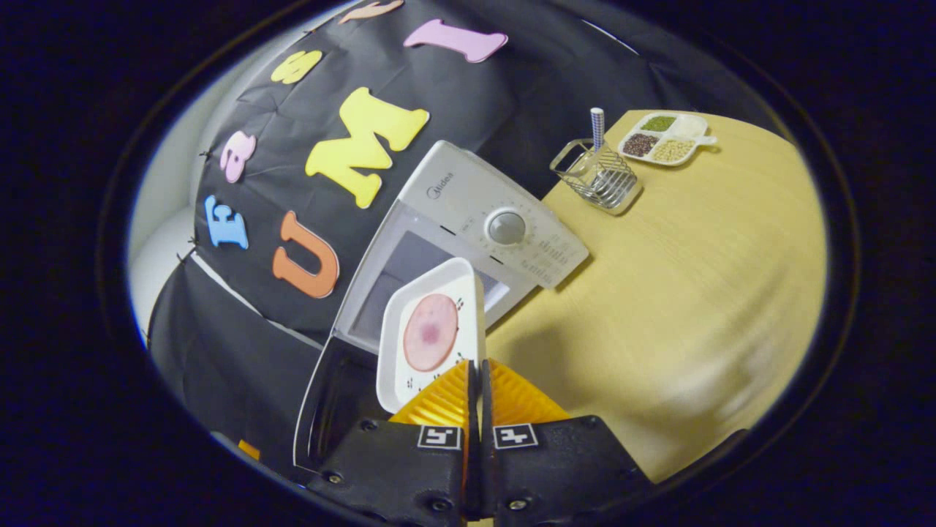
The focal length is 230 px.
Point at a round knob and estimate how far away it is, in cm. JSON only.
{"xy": [508, 228], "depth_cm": 23.5}
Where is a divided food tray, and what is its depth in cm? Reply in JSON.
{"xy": [641, 145], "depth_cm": 24.2}
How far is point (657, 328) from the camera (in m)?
0.155
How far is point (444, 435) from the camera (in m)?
0.061
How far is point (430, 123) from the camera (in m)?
0.484
